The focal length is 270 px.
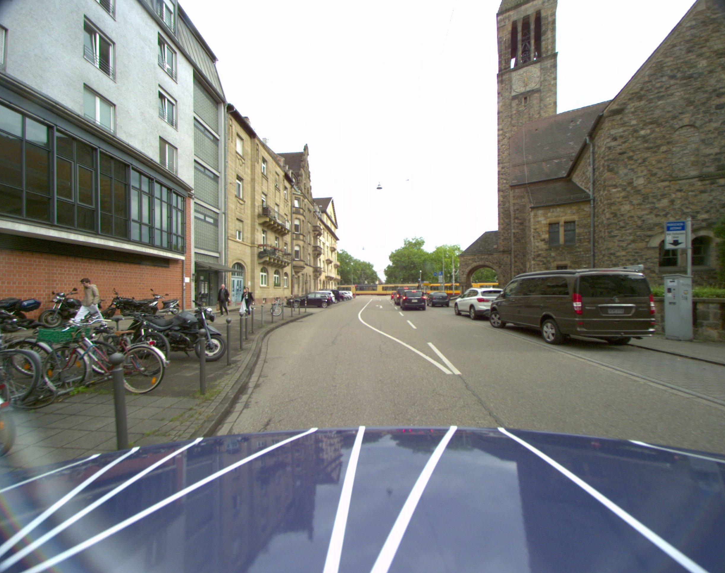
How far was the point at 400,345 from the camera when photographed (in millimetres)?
8185

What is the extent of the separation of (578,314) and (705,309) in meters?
3.82

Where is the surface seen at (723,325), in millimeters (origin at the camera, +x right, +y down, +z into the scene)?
(8899, 956, 6658)

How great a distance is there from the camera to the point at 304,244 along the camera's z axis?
37.8m

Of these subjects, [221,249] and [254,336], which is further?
[221,249]

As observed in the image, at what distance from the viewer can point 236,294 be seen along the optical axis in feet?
73.6

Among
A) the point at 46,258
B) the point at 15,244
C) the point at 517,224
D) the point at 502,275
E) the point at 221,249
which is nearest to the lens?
the point at 15,244

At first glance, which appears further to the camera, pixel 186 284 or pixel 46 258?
pixel 186 284

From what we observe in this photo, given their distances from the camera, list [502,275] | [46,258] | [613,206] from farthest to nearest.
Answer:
1. [502,275]
2. [613,206]
3. [46,258]

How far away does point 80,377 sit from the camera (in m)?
3.73

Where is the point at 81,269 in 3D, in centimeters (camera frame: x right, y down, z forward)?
(-1102, -63, 1066)

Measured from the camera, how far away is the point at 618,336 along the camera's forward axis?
6.23 m

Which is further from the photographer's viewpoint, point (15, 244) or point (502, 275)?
point (502, 275)

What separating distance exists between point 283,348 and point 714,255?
19.4 meters

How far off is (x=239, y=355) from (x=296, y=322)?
838 centimetres

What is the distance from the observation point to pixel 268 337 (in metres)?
10.3

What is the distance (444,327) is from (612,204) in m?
11.6

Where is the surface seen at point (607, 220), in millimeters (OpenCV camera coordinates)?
(12916, -3491, 14348)

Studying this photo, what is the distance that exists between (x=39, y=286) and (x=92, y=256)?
2.14 m

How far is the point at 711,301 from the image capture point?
7236 millimetres

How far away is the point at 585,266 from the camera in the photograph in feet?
54.4

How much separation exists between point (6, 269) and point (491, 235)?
152ft

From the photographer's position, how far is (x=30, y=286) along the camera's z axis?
9080mm
